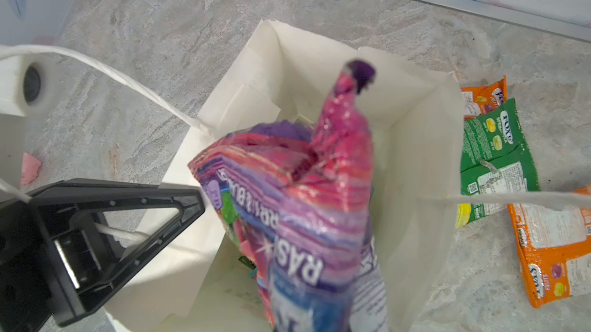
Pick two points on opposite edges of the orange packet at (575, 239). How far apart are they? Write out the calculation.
Physical size: about 10.5 cm
Opposite edges: (569, 208), (586, 294)
Size in pixels = sqrt((586 - 569)^2 + (294 - 208)^2) = 88 px
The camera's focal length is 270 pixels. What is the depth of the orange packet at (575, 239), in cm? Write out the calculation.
Depth = focal length * physical size / size in pixels = 270 * 10.5 / 88 = 32.2 cm
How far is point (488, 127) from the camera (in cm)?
35.9
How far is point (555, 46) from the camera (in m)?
0.426
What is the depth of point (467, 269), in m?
0.377
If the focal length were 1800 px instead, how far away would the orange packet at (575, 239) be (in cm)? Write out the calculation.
Depth = focal length * physical size / size in pixels = 1800 * 10.5 / 88 = 214.8 cm
